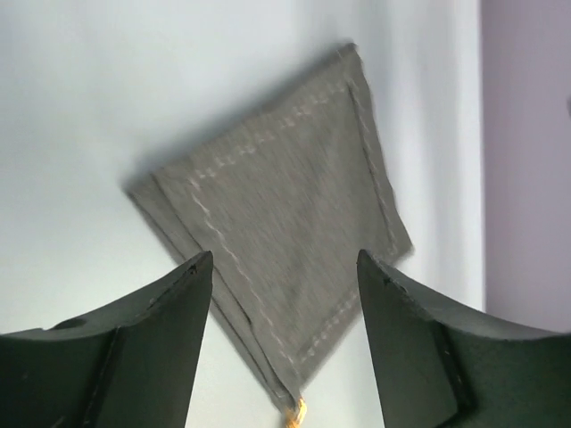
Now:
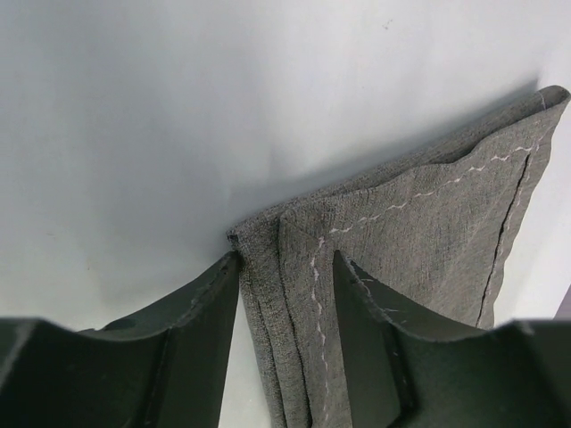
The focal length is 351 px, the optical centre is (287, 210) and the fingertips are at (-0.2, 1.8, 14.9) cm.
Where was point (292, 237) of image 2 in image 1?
[171, 185]
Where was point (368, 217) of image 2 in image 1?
[226, 162]
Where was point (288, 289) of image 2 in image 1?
[185, 222]
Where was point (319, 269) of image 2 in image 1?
[207, 207]
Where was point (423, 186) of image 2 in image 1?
[260, 133]
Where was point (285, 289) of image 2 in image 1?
[182, 222]
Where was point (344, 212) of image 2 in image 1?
[203, 162]
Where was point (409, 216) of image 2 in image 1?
[266, 157]
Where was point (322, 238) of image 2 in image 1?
[196, 183]
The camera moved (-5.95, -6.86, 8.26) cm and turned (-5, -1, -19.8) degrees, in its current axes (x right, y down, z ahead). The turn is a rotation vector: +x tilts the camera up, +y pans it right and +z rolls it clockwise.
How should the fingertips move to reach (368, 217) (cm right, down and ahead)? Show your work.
Match in image 1: (226, 162)
Lens distortion: small
Corrected for the turn = (226, 162) rotated by (5, 1, 19.8) degrees = (257, 114)
Disparity in x = 257 - 368 = -111 px
Pixels from centre = 257 - 287 = -30 px
Depth = (focal length * move right - pixels from centre * move ahead) / disparity = (351 * (-5.95) - (-30) * 8.26) / (-111) = (-2088.45 - (-247.8)) / (-111) = -1840.65 / (-111) = 16.6 cm
Right of the camera = (x - centre x) * depth / focal length = (368 - 287) * 16.6 / 351 = 3.8 cm
Down from the camera = (y - centre y) * depth / focal length = (217 - 210) * 16.6 / 351 = 0.3 cm
From the fingertips = (right, down, depth) - fingertips = (3.8, 0.3, 16.6) - (-0.2, 1.8, 14.9) = (4.0, -1.5, 1.7) cm
Between the fingers? no
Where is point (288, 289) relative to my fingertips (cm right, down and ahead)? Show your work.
Match in image 1: (185, 222)
Lens distortion: small
Corrected for the turn = (185, 222) rotated by (5, 1, 19.8) degrees = (198, 158)
Disparity in y = 158 - 289 = -131 px
Pixels from centre = 158 - 210 = -52 px
Depth = (focal length * move down - pixels from centre * move ahead) / disparity = (351 * (-6.86) - (-52) * 8.26) / (-131) = (-2407.86 - (-429.52)) / (-131) = -1978.34 / (-131) = 15.1 cm
Right of the camera = (x - centre x) * depth / focal length = (288 - 287) * 15.1 / 351 = 0.0 cm
Down from the camera = (y - centre y) * depth / focal length = (289 - 210) * 15.1 / 351 = 3.4 cm
From the fingertips = (right, down, depth) - fingertips = (0.0, 3.4, 15.1) - (-0.2, 1.8, 14.9) = (0.2, 1.6, 0.2) cm
Between the fingers? maybe
